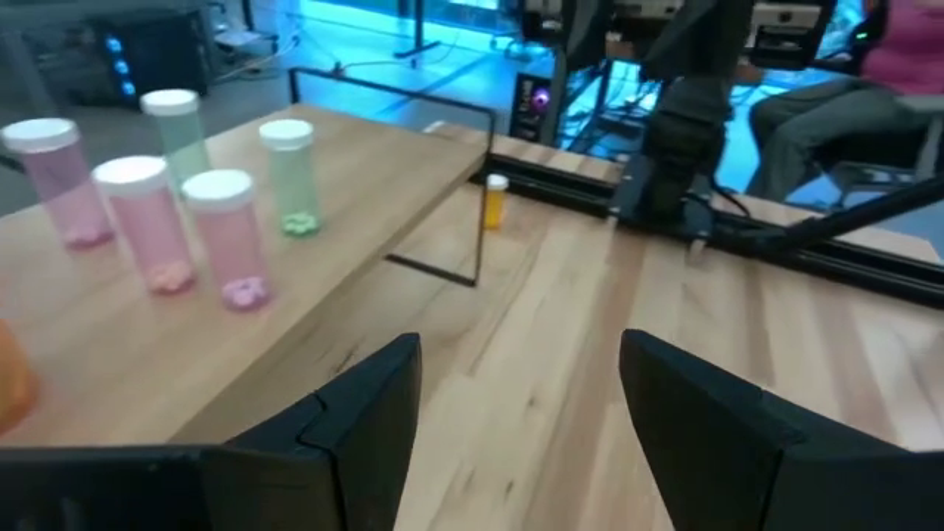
<question>Does moving the pale green medicine bottle @ (286, 134) to the image centre require decreasing its x-coordinate?</question>
<answer>No</answer>
<question>To get the pale green medicine bottle @ (286, 134) out of the picture by the shortest sideways route, do I slide it left or right?</question>
<answer>Left</answer>
